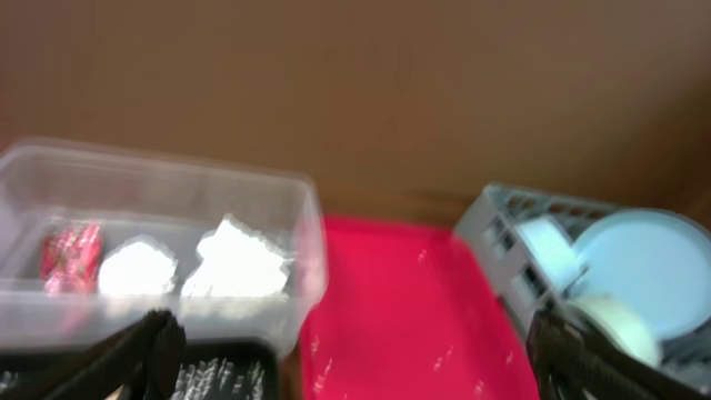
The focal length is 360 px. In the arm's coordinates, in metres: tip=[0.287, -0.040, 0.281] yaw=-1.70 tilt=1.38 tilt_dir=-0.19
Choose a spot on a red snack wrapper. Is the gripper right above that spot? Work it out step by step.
Red snack wrapper: pixel (72, 245)
Spot straight below the gripper: below the image
Gap right in the image ≈ -0.245 m
Gap up in the image ≈ 0.231 m
Image right, in the arm's axes = (cos(yaw), sin(yaw)) = (cos(-1.70), sin(-1.70)) = (-0.129, -0.992)
Image up, in the arm's axes = (-sin(yaw), cos(yaw)) = (0.992, -0.129)
Move = gap right * image right + gap up * image up = -0.245 * (-0.129, -0.992) + 0.231 * (0.992, -0.129) = (0.261, 0.213) m
Target = tip + move = (0.287, -0.040) + (0.261, 0.213) = (0.548, 0.173) m
Distance to move = sqrt(0.261^2 + 0.213^2) = 0.337 m
Lined up (within 0.02 m)? 0.337 >= 0.02, so no
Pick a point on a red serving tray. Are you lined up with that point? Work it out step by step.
Red serving tray: pixel (408, 337)
Spot straight below the gripper: below the image
Gap right in the image ≈ 0.160 m
Gap up in the image ≈ 0.200 m
Image right, in the arm's axes = (cos(yaw), sin(yaw)) = (cos(-1.70), sin(-1.70)) = (-0.129, -0.992)
Image up, in the arm's axes = (-sin(yaw), cos(yaw)) = (0.992, -0.129)
Move = gap right * image right + gap up * image up = 0.160 * (-0.129, -0.992) + 0.200 * (0.992, -0.129) = (0.178, -0.185) m
Target = tip + move = (0.287, -0.040) + (0.178, -0.185) = (0.465, -0.225) m
Distance to move = sqrt(0.178^2 + (-0.185)^2) = 0.257 m
Lined up (within 0.02 m)? 0.257 >= 0.02, so no
